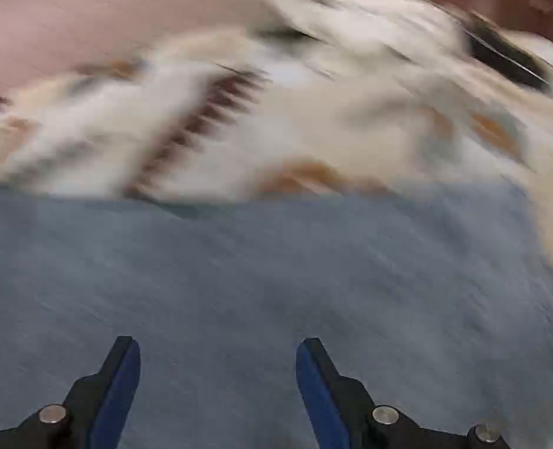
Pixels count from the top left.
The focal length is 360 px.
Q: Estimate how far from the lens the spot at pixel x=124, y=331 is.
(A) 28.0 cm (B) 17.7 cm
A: B
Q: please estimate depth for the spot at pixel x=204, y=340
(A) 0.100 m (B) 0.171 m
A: B
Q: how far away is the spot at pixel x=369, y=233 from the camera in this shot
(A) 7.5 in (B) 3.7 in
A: A
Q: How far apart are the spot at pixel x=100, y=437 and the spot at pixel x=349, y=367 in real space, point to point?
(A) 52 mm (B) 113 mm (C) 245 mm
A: B
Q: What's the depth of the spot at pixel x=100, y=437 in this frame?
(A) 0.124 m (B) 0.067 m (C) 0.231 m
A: B
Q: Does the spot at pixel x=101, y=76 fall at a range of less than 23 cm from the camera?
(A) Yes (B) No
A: B
